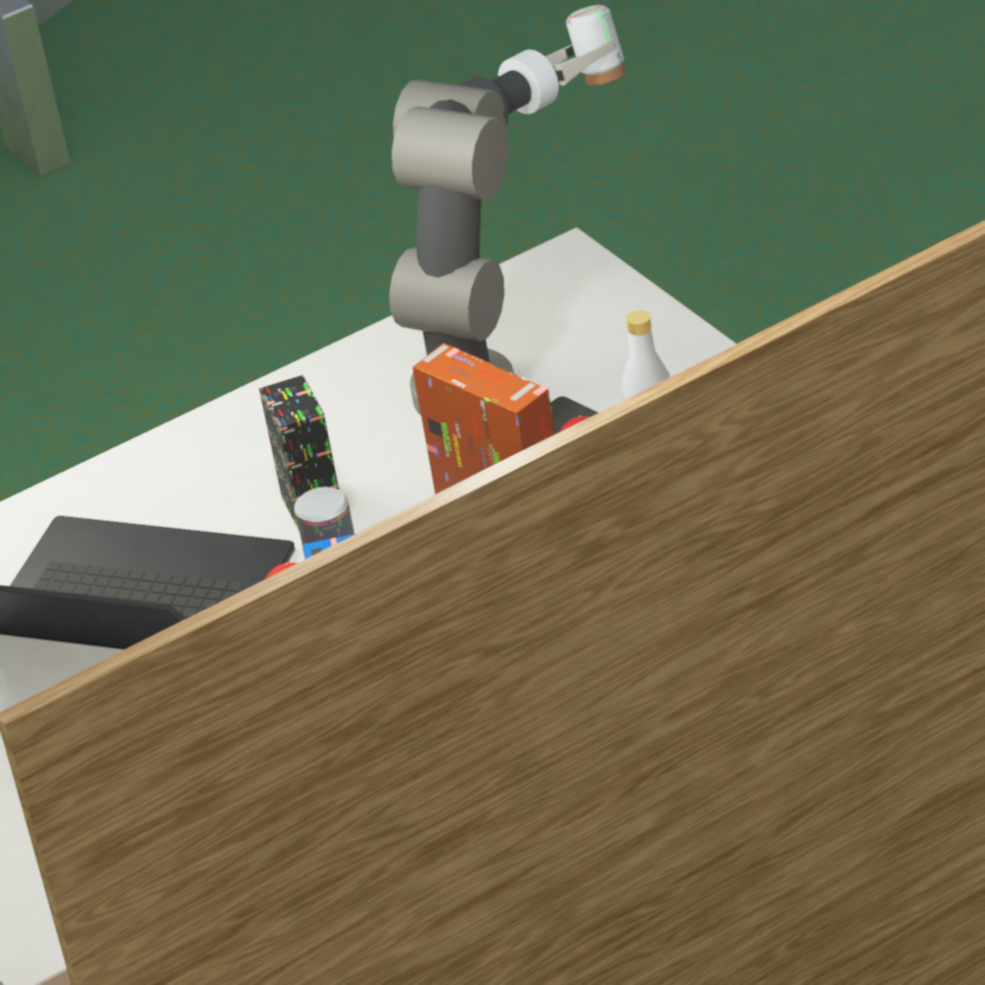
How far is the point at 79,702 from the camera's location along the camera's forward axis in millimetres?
3666

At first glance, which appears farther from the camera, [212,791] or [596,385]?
[596,385]

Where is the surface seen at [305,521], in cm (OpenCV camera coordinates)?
(-22.5, 3.5, 459.6)

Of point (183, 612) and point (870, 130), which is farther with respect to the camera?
point (870, 130)

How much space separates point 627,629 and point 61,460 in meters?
2.614

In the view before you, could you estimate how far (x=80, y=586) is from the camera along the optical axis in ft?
15.493

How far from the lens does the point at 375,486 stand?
15.838 feet

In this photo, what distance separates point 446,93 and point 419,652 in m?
1.255

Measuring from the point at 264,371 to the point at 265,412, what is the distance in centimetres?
189.8

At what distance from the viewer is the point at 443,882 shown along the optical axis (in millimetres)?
4064

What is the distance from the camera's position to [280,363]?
21.771 feet

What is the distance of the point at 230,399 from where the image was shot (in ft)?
16.468

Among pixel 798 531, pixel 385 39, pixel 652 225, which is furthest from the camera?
pixel 385 39

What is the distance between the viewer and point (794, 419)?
4030mm

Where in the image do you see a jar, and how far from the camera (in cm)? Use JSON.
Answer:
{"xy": [593, 35], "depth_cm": 510.0}

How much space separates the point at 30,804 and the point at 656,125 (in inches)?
142.31

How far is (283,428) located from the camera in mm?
4661

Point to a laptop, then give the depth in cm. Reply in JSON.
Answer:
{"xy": [130, 573], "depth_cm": 473.1}

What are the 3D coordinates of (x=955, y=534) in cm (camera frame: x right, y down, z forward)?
(51.8, 4.7, 426.1)
